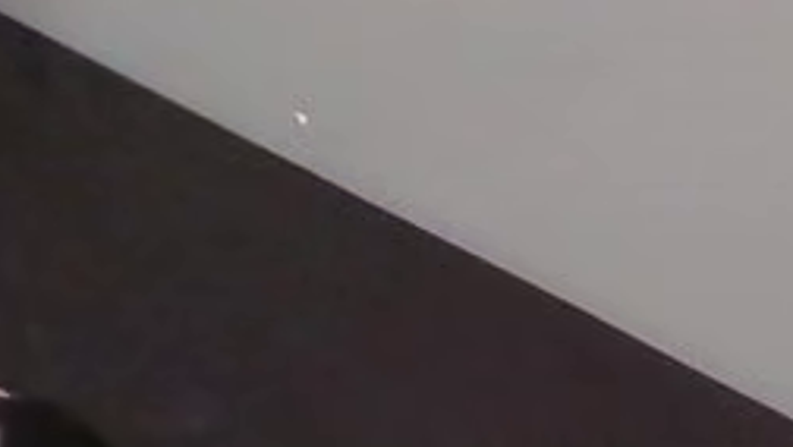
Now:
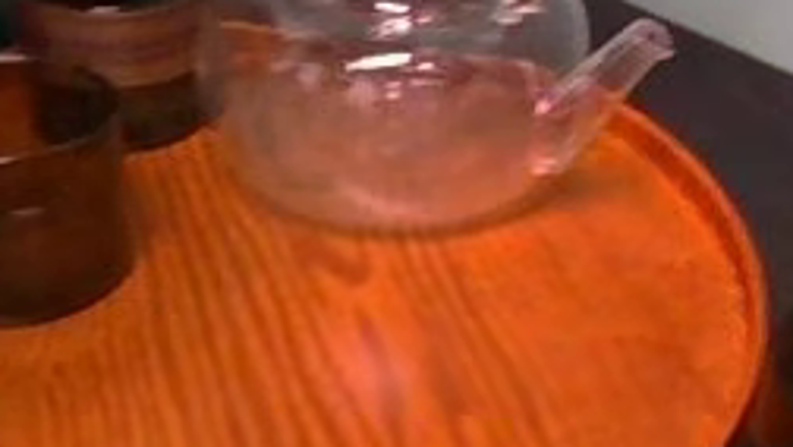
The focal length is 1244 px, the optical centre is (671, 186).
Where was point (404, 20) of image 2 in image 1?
out of view
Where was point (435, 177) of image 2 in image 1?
out of view
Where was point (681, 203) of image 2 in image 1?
out of view
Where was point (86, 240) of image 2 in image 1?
out of view
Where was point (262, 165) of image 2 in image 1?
out of view
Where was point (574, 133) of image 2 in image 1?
out of view
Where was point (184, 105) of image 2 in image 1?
out of view
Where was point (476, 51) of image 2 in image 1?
out of view
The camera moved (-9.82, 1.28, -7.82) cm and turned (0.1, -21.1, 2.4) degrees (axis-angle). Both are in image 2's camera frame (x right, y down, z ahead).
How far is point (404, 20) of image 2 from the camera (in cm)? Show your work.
In image 1: out of view, so can't triangulate
Estimated depth ≈ 41.4 cm
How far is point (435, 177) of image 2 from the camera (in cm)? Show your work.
In image 1: out of view, so can't triangulate
Estimated depth ≈ 42.2 cm
